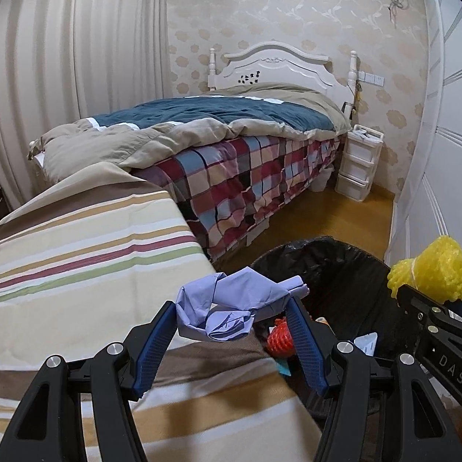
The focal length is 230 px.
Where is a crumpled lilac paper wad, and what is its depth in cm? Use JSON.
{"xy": [228, 305], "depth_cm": 10.7}
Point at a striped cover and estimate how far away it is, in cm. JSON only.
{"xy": [44, 276], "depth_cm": 18.9}
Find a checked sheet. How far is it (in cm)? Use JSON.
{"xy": [247, 177], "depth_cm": 70.7}
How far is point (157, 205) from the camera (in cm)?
29.1
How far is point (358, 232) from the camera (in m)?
1.288
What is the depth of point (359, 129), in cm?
143.7
